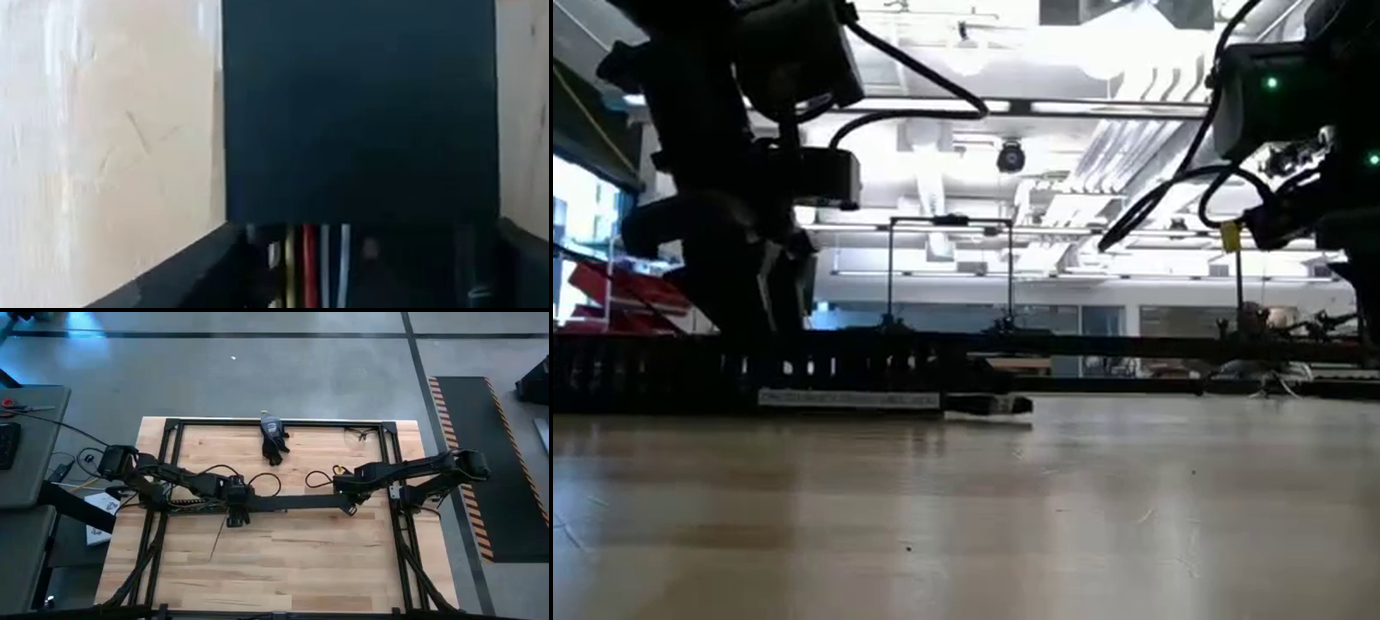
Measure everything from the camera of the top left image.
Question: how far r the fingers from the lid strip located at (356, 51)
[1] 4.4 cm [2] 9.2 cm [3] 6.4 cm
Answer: [1]

